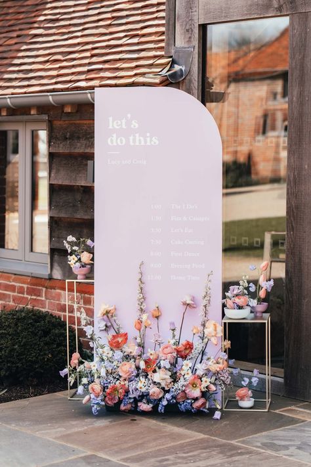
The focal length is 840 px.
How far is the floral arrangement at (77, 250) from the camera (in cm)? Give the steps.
Edges: (72, 235), (72, 269)
Actual size ≈ 25.3 cm
Size in pixels = 269 - 235 = 34 px
Depth = focal length · actual size / size in pixels = 840 · 25.3 / 34 = 625.1 cm
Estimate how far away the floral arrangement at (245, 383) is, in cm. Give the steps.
Edges: (256, 369), (240, 400)
Actual size ≈ 25.0 cm
Size in pixels = √((256 - 240)² + (400 - 369)²) = 35 px
Depth = focal length · actual size / size in pixels = 840 · 25.0 / 35 = 600.0 cm
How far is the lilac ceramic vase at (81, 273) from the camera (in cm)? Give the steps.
Edges: (72, 270), (90, 270)
Actual size ≈ 14.0 cm
Size in pixels = 90 - 72 = 18 px
Depth = focal length · actual size / size in pixels = 840 · 14.0 / 18 = 653.3 cm
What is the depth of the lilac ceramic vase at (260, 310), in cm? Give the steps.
Edges: (252, 309), (267, 309)
Actual size ≈ 10.8 cm
Size in pixels = 267 - 252 = 15 px
Depth = focal length · actual size / size in pixels = 840 · 10.8 / 15 = 604.8 cm
